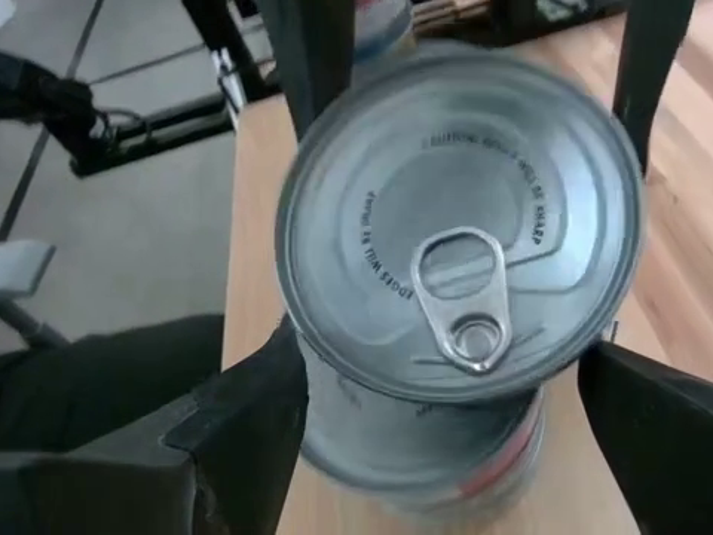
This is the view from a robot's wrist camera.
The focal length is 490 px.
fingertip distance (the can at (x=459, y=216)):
3.1 cm.
